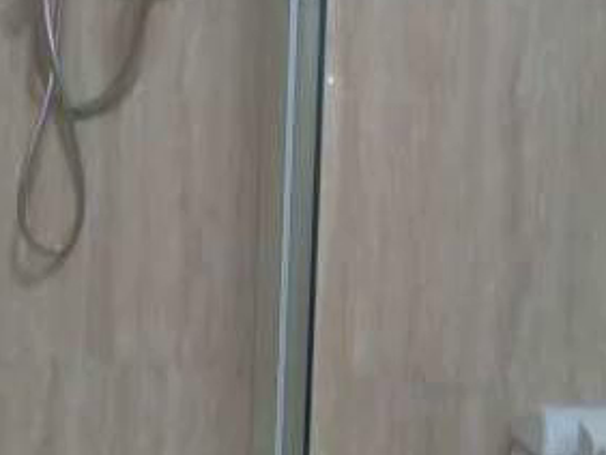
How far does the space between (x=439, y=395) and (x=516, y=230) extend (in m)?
0.267

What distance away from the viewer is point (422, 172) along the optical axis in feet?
4.389

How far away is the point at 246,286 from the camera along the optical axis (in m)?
1.287

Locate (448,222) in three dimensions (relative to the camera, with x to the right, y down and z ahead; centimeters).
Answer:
(26.1, -0.4, 133.8)

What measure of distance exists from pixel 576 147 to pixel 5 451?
1.134 meters

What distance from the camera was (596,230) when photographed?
1.363m

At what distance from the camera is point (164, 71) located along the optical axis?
1.299 metres

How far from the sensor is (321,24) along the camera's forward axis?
91.4 cm

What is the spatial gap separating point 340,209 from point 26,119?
595 millimetres

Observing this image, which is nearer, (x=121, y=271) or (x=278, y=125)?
(x=278, y=125)

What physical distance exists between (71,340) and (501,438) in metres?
0.802

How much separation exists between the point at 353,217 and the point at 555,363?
0.419 meters

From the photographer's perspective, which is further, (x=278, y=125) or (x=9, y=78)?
(x=9, y=78)

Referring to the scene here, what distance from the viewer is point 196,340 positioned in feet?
4.189

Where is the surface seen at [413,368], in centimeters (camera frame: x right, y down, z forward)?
(19.9, 19.6, 131.4)

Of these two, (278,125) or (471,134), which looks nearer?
(278,125)

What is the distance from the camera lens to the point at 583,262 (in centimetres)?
135.7

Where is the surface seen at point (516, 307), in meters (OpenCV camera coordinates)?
(0.386, 0.114, 1.340)

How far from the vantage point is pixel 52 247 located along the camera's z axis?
1261 mm

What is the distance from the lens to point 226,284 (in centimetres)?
128.8

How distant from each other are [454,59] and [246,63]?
1.249 ft
